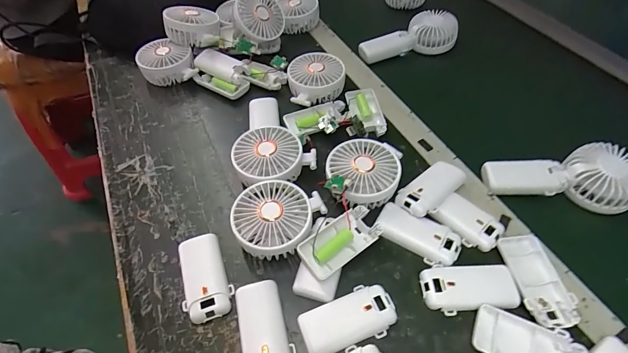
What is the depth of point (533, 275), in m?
0.35
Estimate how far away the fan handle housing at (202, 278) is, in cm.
37.1
